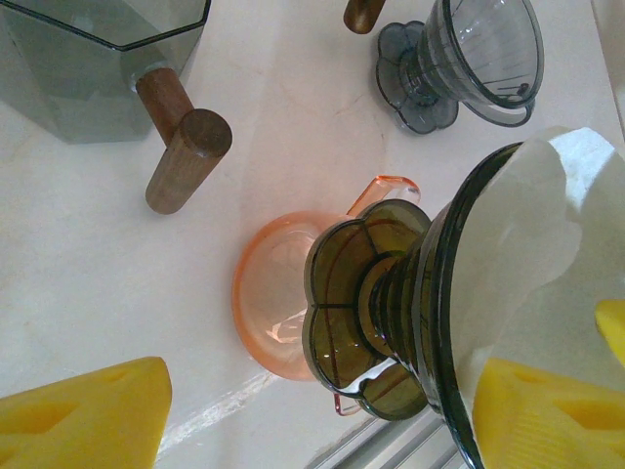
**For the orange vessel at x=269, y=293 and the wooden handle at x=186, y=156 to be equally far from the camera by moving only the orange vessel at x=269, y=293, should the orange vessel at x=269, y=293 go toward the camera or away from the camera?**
toward the camera

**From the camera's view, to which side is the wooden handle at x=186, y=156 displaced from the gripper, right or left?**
left

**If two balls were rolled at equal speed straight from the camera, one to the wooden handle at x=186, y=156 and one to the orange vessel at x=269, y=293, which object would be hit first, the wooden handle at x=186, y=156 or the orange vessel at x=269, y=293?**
the wooden handle

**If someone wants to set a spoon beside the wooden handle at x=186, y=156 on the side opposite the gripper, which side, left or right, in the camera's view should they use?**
left

